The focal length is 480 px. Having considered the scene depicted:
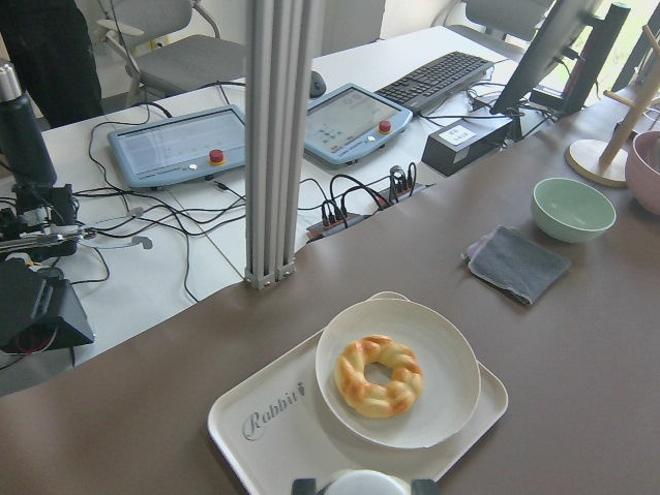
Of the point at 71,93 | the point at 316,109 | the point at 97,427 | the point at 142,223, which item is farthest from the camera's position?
the point at 71,93

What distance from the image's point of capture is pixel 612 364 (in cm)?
64.0

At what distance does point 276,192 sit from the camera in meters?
0.568

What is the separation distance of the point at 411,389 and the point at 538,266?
1.070 ft

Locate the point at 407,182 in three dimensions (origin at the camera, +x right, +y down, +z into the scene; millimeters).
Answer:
(152, -128, 948)

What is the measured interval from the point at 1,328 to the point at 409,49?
4.508ft

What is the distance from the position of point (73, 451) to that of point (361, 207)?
0.631 metres

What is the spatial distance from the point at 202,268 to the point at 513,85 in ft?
2.230

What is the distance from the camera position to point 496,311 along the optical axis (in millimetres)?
685

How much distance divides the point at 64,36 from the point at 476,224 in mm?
1097

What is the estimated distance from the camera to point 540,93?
116.9cm

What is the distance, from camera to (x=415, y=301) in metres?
0.685

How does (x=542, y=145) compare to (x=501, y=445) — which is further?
(x=542, y=145)

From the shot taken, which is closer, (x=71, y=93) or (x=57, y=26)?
(x=57, y=26)

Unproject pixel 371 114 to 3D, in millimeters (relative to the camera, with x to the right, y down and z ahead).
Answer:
(102, -325, 1172)

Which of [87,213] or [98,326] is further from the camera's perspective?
[87,213]

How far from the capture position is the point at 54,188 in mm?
782

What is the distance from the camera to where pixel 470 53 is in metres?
1.546

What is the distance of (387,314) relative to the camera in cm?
64.2

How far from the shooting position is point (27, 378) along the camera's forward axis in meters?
0.657

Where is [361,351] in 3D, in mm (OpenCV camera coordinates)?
(38, 127, 583)

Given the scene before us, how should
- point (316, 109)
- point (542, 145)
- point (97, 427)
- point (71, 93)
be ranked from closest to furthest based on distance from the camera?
point (97, 427)
point (542, 145)
point (316, 109)
point (71, 93)

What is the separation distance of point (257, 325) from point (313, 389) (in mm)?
117
